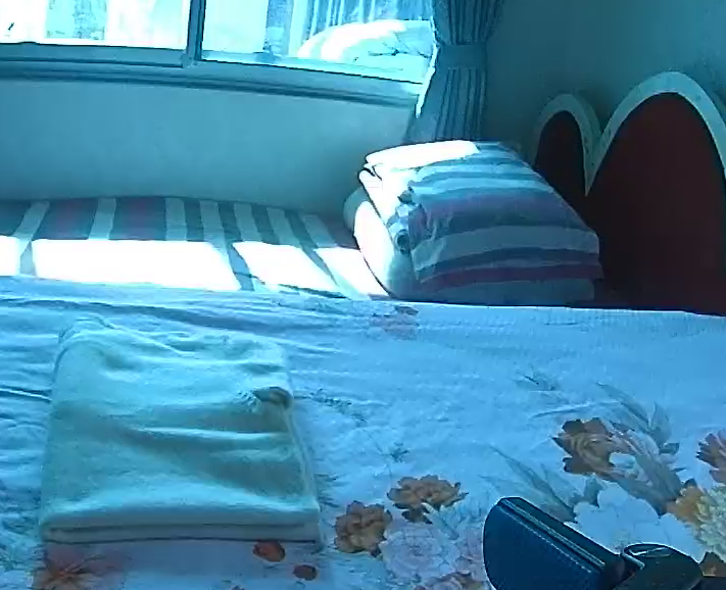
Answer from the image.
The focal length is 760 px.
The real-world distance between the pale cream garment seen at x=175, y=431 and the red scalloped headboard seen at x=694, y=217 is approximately 1.50m.
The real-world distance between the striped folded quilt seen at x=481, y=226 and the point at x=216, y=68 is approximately 0.99m.
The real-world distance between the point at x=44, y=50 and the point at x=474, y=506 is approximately 2.06m.
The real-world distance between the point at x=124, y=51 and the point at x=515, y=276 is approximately 1.33m.
